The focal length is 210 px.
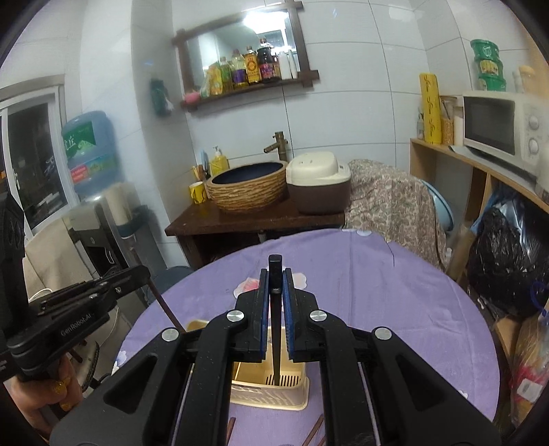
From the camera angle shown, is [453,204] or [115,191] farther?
[453,204]

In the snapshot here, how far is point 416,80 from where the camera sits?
0.78 m

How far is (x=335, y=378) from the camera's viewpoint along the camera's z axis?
46mm

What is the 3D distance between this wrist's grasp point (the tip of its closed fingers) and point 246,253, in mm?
463

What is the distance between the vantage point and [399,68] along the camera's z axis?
77.4 centimetres

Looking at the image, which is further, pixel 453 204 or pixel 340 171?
pixel 453 204

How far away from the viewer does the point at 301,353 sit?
6.4 centimetres

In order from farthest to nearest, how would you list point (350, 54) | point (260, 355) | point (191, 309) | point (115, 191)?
point (350, 54), point (115, 191), point (191, 309), point (260, 355)

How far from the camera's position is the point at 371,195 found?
718mm

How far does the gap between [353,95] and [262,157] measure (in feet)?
2.03

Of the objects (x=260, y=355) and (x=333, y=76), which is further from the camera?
(x=333, y=76)

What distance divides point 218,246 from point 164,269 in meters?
0.36

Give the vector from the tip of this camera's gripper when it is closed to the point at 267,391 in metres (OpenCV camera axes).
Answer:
(-0.009, 0.133, 0.030)

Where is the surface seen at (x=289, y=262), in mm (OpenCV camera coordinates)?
(36, 104, 530)

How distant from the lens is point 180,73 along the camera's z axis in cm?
94.5

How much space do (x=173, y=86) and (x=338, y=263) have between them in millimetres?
1219

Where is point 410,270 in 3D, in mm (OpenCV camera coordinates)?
(312, 114, 406)

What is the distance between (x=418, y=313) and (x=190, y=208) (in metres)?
1.09

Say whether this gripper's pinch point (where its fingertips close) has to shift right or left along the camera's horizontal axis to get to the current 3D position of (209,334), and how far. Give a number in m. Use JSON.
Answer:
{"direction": "left", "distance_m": 0.025}

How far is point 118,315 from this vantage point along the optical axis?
3.098 feet

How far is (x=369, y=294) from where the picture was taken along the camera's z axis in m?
0.39

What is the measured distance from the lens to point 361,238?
53.9 cm

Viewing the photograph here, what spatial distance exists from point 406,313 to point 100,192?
1159 mm

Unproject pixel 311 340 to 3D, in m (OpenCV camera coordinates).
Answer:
(0.013, 0.044, 0.068)

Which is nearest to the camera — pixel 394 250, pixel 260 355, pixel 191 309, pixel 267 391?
pixel 260 355

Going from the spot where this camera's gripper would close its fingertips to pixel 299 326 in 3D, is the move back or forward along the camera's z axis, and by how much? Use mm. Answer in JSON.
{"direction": "back", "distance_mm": 55}

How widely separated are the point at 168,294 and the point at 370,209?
0.71 meters
